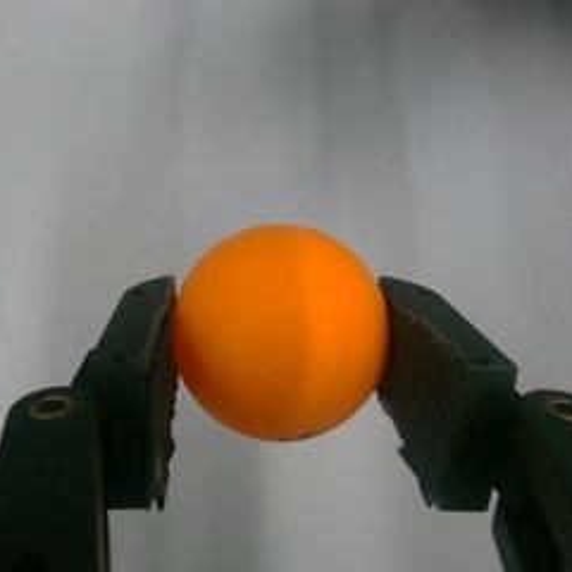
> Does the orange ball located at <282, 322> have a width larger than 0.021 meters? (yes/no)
yes
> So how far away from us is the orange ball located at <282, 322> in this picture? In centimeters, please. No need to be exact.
~7 centimeters
